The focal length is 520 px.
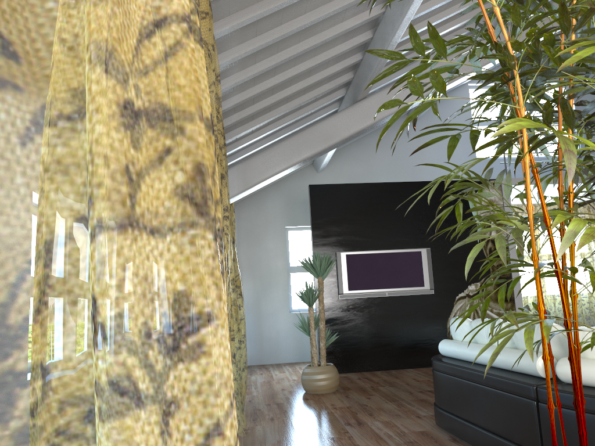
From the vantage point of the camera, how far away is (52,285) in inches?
465

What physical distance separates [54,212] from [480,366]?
37.6 feet

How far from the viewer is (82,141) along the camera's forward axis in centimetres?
1233

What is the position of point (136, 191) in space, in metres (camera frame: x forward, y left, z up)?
(10.96, 3.43, 0.66)

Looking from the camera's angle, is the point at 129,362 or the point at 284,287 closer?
the point at 284,287

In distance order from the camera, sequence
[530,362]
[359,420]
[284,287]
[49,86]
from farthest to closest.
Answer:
[284,287]
[49,86]
[359,420]
[530,362]

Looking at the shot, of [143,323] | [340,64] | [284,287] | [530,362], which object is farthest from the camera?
[143,323]

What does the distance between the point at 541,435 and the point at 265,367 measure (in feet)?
19.1

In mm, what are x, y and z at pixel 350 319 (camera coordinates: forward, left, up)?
(7021, -724, -1318)

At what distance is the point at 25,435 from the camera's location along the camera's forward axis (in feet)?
18.9

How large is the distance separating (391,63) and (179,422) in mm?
10105

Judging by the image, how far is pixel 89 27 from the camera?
645cm

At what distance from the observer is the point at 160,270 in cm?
1239

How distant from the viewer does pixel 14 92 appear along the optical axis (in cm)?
619

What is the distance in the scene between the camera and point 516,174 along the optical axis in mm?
9403

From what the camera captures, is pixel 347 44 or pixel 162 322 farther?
pixel 162 322

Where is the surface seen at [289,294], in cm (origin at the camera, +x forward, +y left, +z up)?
(876, 14, -121)

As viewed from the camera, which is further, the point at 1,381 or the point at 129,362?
the point at 129,362

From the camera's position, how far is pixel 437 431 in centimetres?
373

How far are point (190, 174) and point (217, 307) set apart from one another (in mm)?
3710

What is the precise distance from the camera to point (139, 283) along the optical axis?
37.5 feet

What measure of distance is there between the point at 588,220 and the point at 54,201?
1273 cm

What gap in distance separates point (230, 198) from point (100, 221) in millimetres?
7228
